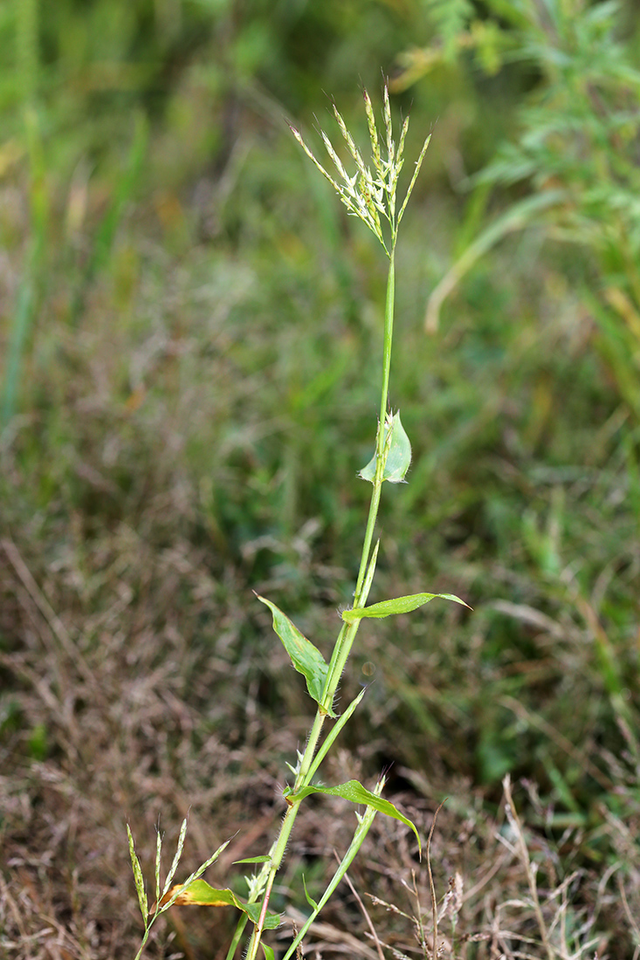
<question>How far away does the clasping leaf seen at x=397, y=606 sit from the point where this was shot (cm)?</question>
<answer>36.3 centimetres.</answer>
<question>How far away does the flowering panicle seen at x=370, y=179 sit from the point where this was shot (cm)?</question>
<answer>35.1 centimetres.</answer>
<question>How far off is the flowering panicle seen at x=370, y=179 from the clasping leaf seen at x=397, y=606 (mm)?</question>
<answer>118 millimetres.</answer>
